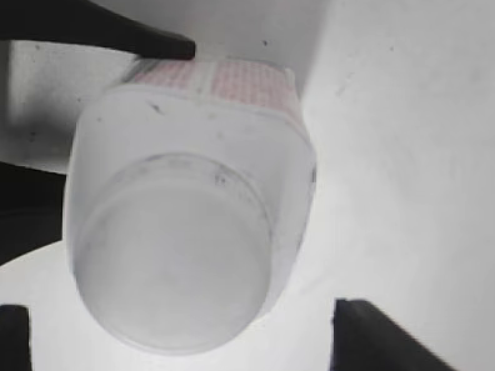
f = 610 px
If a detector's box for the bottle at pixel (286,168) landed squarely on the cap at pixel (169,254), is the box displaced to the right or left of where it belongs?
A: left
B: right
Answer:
A
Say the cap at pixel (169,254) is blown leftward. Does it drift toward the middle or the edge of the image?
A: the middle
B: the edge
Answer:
B
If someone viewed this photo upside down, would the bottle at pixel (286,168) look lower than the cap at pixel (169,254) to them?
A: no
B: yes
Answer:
B
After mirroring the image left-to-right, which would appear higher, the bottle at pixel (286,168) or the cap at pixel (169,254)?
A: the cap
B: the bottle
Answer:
B
